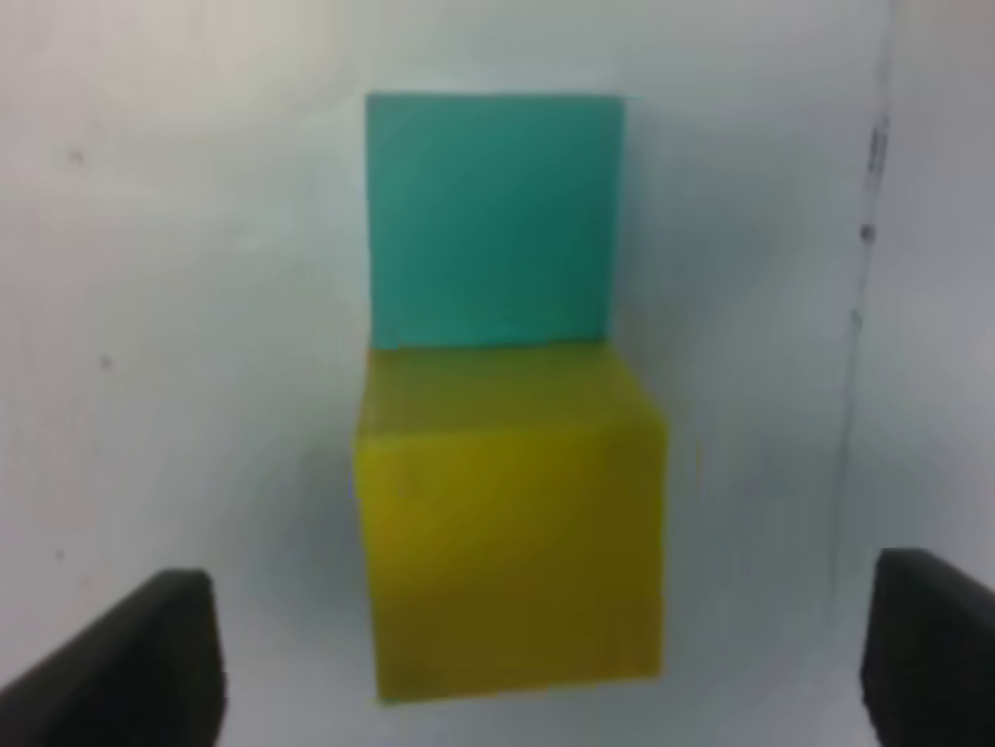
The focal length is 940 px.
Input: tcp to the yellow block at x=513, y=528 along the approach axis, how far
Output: about 1.3 cm
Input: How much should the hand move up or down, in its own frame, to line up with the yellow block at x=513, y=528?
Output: up: 0.4 cm
